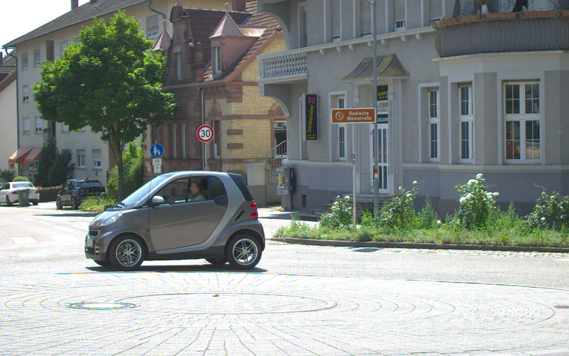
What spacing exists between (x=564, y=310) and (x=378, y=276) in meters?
5.50

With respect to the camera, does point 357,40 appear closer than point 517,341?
No

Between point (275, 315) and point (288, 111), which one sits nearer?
point (275, 315)

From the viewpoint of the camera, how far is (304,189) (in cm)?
4534

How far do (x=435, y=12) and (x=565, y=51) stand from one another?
554 cm

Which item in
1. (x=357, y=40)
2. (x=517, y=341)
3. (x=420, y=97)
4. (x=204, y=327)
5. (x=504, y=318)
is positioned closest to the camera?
(x=517, y=341)

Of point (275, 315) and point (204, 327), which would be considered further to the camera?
point (275, 315)

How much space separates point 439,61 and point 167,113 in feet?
89.1

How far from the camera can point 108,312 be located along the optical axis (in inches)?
478

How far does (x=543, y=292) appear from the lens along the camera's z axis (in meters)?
15.3

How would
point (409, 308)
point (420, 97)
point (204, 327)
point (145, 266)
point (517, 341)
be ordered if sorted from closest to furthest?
point (517, 341), point (204, 327), point (409, 308), point (145, 266), point (420, 97)

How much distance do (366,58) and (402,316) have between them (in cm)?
2724

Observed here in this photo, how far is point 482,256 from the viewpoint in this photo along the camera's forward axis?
22388mm

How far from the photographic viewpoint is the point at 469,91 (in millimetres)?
33030

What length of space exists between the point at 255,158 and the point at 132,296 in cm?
3837

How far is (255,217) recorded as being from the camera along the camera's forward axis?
18867mm

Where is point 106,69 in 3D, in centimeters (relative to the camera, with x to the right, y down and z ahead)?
(-790, -479, 5332)

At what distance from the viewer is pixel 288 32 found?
52.4m

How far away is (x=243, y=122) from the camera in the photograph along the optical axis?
51.8 meters

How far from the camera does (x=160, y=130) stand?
61.2 meters

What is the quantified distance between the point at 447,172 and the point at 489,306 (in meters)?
21.6

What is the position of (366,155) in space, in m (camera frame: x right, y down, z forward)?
(2.64, -0.73, 38.70)

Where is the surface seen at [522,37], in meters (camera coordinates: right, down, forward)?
(6.21, -3.63, 31.24)
